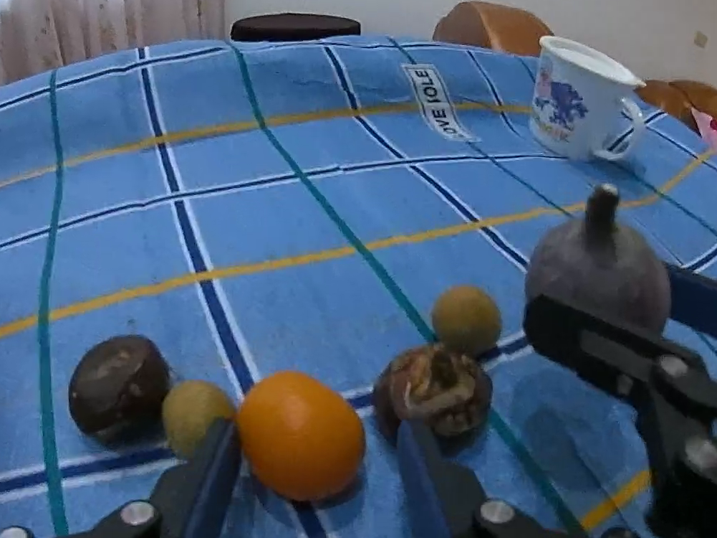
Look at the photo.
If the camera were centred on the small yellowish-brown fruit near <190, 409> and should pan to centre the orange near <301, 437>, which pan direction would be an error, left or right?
left

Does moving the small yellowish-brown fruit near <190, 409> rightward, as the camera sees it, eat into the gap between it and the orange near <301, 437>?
yes

